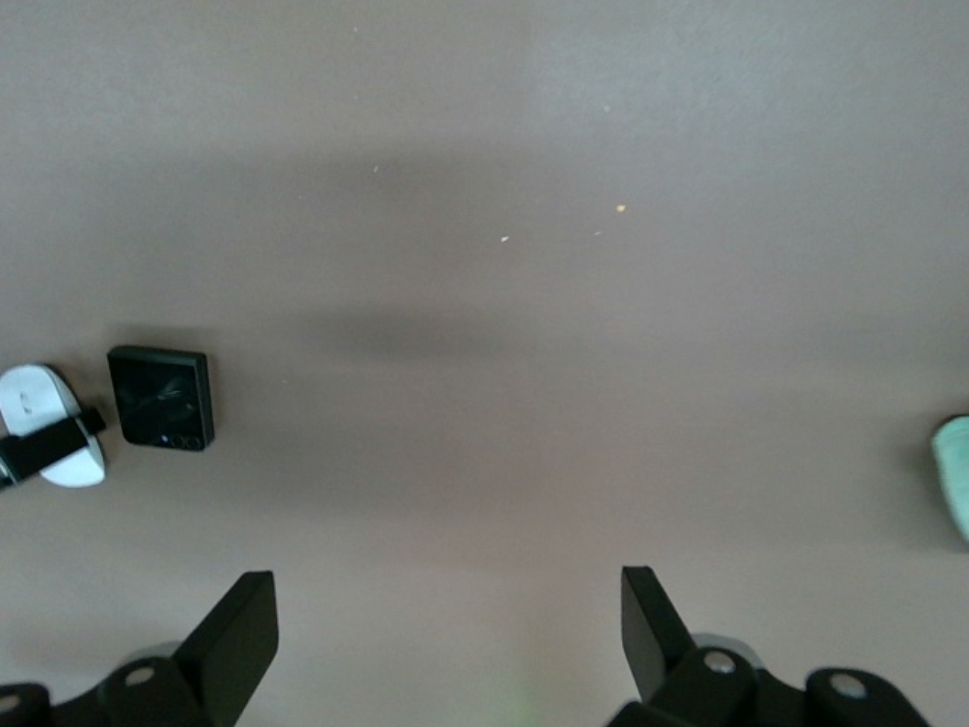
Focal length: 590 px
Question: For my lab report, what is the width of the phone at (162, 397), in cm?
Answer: Close to 7.7 cm.

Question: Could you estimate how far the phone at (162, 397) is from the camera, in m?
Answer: The camera is 0.462 m from the phone at (162, 397).

